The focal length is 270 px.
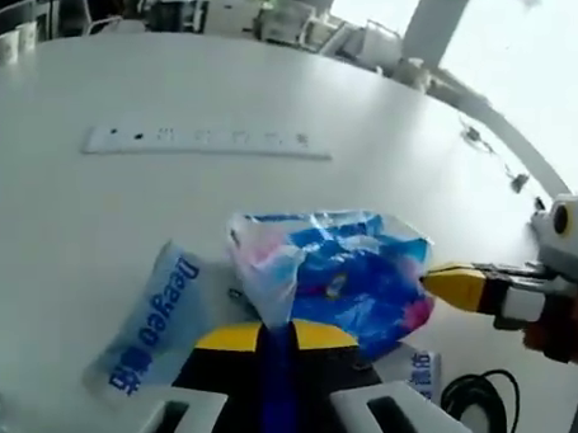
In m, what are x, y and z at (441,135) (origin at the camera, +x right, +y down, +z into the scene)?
(0.427, -0.219, 0.640)

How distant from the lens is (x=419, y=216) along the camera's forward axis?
31.5 centimetres

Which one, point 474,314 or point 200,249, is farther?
point 474,314

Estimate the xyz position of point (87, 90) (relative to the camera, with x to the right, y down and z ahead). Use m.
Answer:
(-0.298, -0.188, 0.286)

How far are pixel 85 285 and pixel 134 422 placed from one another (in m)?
0.136

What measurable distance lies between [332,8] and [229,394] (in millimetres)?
4651

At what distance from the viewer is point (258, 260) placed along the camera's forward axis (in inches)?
5.02

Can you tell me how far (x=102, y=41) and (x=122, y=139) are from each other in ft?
1.713

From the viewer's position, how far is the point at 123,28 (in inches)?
59.13

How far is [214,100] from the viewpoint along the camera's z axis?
0.350 meters

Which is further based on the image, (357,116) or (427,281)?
(357,116)

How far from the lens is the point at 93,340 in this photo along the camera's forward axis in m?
0.118

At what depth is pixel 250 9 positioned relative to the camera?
2.207m

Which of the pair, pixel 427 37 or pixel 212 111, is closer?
pixel 212 111

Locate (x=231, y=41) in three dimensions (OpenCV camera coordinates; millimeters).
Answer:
(-156, -503, 644)

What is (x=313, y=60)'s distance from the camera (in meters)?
0.728

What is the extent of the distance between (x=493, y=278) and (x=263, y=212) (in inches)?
7.62

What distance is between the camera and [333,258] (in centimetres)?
15.7

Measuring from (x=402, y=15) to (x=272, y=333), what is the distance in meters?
3.469

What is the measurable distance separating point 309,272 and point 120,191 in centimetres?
17.1

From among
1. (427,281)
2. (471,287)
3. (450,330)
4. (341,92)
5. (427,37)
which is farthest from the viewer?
(427,37)

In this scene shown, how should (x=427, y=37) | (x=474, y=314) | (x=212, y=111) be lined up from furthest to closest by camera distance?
(x=427, y=37) → (x=212, y=111) → (x=474, y=314)

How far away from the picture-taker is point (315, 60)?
2.427 ft
